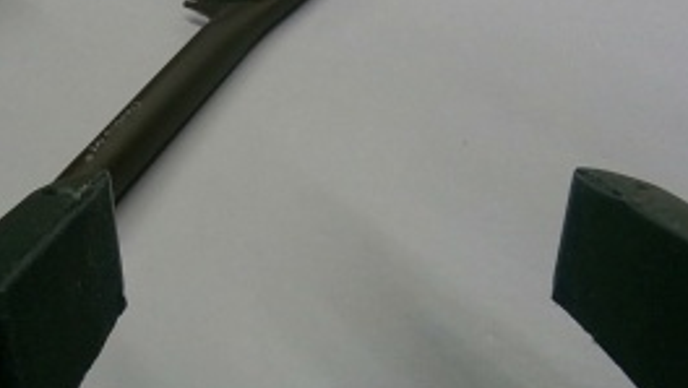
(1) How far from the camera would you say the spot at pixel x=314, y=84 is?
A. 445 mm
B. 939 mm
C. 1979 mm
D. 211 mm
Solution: D. 211 mm
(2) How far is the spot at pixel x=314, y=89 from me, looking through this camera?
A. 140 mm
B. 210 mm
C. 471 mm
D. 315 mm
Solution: B. 210 mm
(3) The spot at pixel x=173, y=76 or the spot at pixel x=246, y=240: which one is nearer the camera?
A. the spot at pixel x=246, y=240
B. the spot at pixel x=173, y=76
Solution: A. the spot at pixel x=246, y=240
